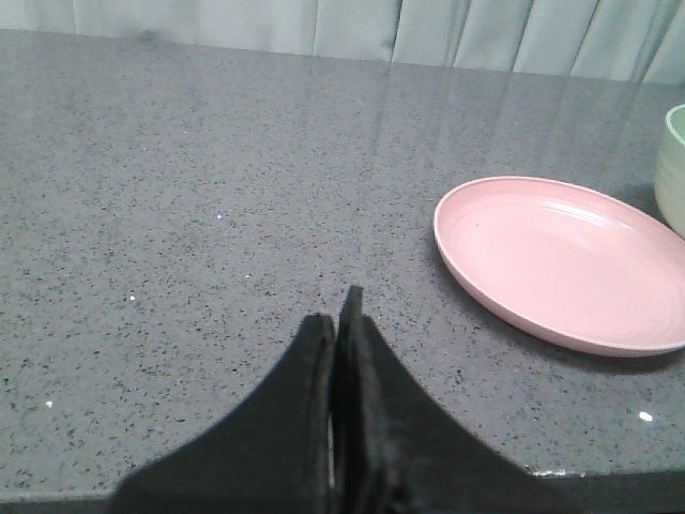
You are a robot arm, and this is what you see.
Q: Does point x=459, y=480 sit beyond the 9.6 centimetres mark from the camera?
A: No.
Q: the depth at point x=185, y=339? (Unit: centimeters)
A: 30 centimetres.
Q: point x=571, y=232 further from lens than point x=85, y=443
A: Yes.
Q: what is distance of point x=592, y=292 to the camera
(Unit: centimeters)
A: 37 centimetres.
